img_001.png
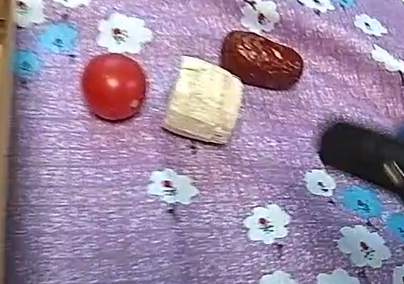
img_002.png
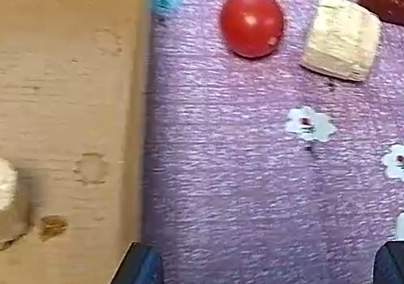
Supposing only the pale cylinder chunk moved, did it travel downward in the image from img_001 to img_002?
no
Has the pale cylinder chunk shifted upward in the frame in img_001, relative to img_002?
no
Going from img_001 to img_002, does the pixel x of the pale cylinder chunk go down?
no
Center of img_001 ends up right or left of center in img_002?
right
